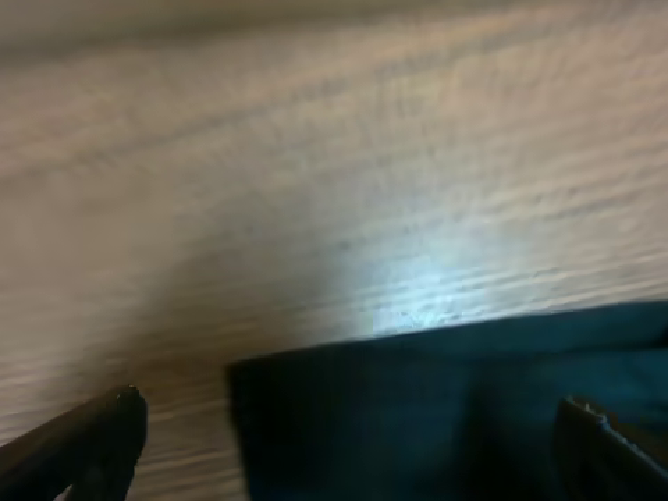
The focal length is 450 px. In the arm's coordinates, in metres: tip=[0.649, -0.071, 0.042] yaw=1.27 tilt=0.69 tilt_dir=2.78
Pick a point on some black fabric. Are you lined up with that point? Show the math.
Black fabric: at (398, 418)
Spot straight below the gripper: (341, 395)
Offset right in the image ~ 0.017 m
Offset up in the image ~ -0.006 m
Image right, in the arm's axes = (cos(yaw), sin(yaw)) = (cos(1.27), sin(1.27)) = (0.296, 0.955)
Image up, in the arm's axes = (-sin(yaw), cos(yaw)) = (-0.955, 0.296)
Move = offset right * image right + offset up * image up = 0.017 * (0.296, 0.955) + (-0.006) * (-0.955, 0.296) = (0.011, 0.014) m
Goal = tip + move = (0.649, -0.071) + (0.011, 0.014) = (0.660, -0.057) m
Distance to move = sqrt(0.011**2 + 0.014**2) = 0.018 m
Lined up (within 0.02 m)? 0.018 < 0.02, so yes
